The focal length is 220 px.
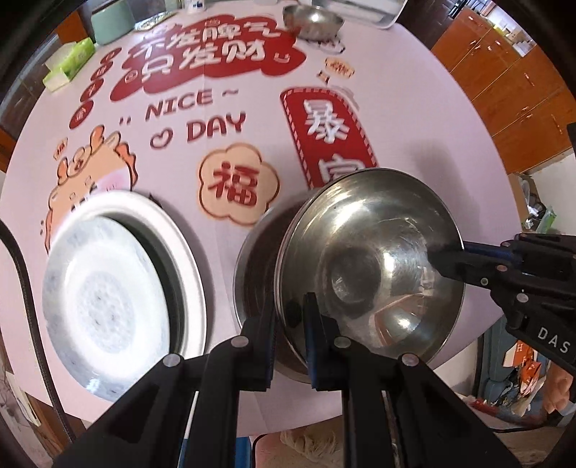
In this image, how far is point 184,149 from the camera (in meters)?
0.21

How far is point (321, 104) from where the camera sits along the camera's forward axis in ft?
0.80

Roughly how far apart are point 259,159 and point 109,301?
0.21 metres

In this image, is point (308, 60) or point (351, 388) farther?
point (308, 60)

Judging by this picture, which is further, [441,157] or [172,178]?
[441,157]

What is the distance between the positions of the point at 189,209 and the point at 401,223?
18.3cm

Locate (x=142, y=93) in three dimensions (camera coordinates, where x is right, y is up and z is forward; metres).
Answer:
(-0.208, 0.216, 0.211)

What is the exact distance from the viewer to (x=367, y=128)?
24.6cm

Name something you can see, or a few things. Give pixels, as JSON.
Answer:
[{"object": "lone steel bowl", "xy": [313, 19]}, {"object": "pale green pot", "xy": [111, 21]}]

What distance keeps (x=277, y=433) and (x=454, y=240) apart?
0.795 feet

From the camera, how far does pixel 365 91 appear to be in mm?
261

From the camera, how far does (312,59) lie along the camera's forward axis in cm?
26.0

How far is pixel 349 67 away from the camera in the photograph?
0.27 m

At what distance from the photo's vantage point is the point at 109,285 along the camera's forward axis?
0.521 feet

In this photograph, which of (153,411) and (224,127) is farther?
(224,127)

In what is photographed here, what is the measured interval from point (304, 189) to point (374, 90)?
0.23 m

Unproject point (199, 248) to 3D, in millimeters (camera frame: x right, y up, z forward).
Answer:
(-80, -4, 194)

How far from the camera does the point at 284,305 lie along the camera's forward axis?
10.8 centimetres
